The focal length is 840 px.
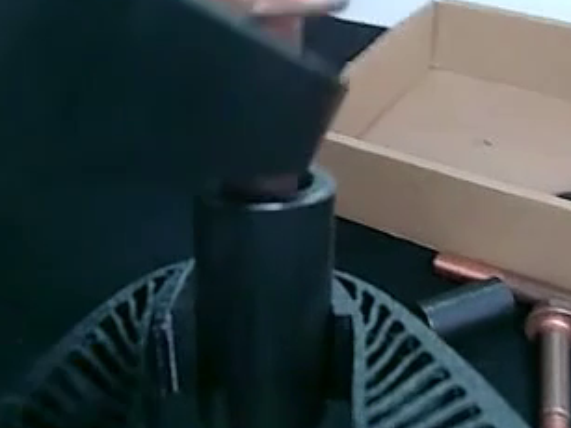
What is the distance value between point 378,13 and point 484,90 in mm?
108

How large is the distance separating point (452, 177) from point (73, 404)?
0.757ft

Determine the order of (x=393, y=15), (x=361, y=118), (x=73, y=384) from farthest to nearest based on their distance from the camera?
(x=393, y=15), (x=361, y=118), (x=73, y=384)

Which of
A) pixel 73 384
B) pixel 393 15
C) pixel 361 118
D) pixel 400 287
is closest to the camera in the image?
pixel 73 384

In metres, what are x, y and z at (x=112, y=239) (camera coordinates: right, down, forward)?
(-0.072, 0.010, 0.351)

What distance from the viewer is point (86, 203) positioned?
37.2 centimetres

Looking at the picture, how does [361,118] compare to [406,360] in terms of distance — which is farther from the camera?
[361,118]

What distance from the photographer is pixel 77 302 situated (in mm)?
321

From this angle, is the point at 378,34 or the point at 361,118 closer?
the point at 361,118

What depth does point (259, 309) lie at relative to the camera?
0.114 meters

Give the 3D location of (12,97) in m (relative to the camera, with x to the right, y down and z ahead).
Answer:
(-0.022, -0.010, 0.069)

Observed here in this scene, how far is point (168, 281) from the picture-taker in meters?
0.127

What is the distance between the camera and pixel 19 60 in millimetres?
68

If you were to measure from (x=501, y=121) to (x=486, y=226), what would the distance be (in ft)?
0.384

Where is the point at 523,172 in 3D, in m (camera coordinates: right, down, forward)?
(0.108, -0.019, 0.376)

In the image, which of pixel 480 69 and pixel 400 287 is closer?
pixel 400 287

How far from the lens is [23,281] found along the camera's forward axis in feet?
1.087

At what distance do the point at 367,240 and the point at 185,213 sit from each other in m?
0.080

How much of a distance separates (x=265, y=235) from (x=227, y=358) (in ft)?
0.065

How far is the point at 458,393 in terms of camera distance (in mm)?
102

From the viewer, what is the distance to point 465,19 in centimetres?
43.5

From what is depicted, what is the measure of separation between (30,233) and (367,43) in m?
0.239

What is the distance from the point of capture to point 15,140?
7.2 centimetres
